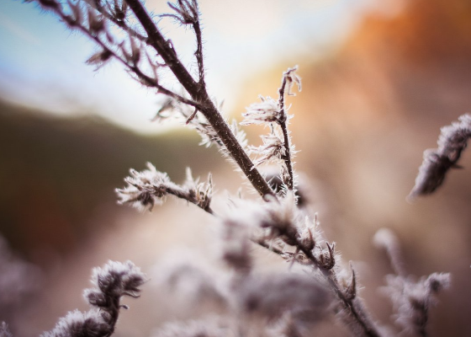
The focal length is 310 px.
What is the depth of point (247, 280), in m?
0.052
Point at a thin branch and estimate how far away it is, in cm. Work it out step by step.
Position in the image: (285, 130)
Edges: (283, 72), (290, 189)
Size in pixels = sqrt((290 - 283)^2 + (189 - 72)^2) = 117 px
Real size ≈ 2.4 cm
Distance = focal length * real size / size in pixels = 310 * 2.4 / 117 = 6.4 cm
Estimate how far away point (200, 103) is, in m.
0.064
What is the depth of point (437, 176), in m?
0.059
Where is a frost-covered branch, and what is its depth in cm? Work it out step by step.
Position in the image: (272, 120)
Edges: (284, 72), (286, 189)
Size in pixels = sqrt((286 - 284)^2 + (189 - 72)^2) = 117 px
Real size ≈ 2.4 cm
Distance = focal length * real size / size in pixels = 310 * 2.4 / 117 = 6.4 cm
